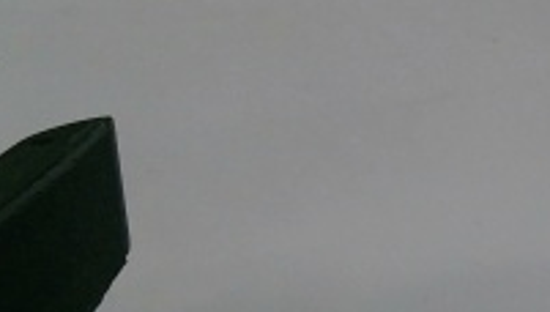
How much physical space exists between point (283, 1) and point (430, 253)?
0.178m

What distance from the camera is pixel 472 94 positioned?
29.4 centimetres

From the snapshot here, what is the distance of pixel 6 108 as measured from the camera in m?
0.268

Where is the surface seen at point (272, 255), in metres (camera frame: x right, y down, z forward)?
(0.000, 0.037, 0.223)

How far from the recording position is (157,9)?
326 mm

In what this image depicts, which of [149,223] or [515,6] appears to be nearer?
[149,223]

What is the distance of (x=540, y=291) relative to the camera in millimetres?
216

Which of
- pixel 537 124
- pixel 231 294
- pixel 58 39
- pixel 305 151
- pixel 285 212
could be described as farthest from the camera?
pixel 58 39

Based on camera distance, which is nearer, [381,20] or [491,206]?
[491,206]

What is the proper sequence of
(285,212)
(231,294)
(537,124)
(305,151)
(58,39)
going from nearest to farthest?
(231,294), (285,212), (305,151), (537,124), (58,39)

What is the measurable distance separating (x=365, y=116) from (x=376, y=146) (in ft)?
0.065

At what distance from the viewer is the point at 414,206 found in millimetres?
241

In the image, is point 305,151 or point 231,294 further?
point 305,151

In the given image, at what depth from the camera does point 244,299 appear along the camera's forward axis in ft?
0.690

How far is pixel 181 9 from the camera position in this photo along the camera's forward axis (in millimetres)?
328

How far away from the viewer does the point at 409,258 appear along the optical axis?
0.735 ft

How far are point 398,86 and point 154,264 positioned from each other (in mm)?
148

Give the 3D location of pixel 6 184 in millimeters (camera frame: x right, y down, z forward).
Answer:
(-31, 3, 75)

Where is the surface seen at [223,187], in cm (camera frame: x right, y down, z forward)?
(-2.0, 1.2, 24.4)

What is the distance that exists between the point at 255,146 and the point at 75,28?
0.118 metres

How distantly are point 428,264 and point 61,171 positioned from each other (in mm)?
172

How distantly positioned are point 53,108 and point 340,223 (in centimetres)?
13.2

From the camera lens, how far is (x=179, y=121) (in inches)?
10.57
